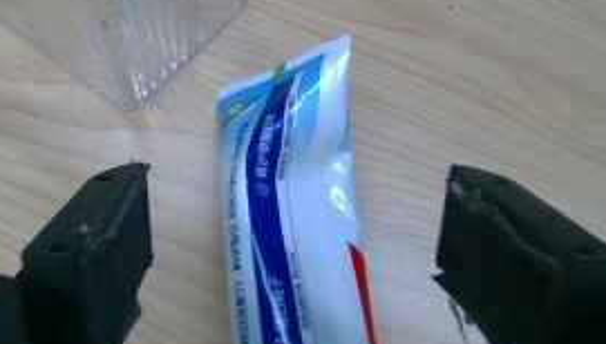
* **point x=195, y=338 distance from lens:** 15.6cm
* **camera depth of point x=291, y=204:** 15.4cm
* **point x=188, y=224 distance from lens:** 17.2cm
* **distance camera to point x=206, y=336:** 15.6cm
